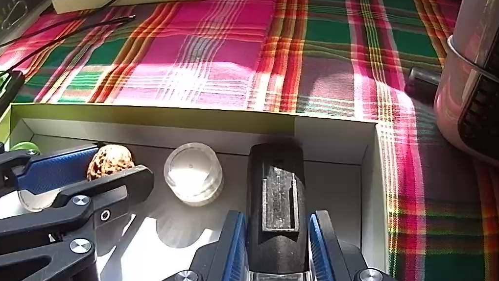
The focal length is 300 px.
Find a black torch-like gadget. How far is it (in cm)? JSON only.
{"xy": [277, 252], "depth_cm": 10.7}
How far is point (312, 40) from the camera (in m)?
0.226
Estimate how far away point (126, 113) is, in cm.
14.4
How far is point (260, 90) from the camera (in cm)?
19.3
